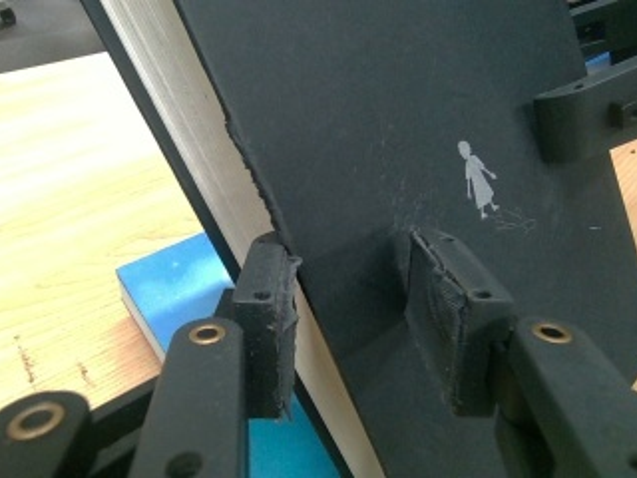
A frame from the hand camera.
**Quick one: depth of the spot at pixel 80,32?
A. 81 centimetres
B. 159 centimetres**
B

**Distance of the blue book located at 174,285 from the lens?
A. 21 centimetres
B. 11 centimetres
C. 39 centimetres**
A

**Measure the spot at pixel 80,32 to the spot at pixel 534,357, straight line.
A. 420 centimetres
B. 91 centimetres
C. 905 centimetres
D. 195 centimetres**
D

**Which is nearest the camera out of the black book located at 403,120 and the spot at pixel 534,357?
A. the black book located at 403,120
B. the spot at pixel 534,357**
B

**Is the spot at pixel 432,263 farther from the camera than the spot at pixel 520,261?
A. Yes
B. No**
B

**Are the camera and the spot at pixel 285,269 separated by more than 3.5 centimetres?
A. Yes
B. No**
A

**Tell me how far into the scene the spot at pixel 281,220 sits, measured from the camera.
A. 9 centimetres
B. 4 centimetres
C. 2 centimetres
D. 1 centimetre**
A

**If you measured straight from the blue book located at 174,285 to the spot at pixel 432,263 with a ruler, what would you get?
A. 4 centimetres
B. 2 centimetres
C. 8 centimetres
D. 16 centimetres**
D

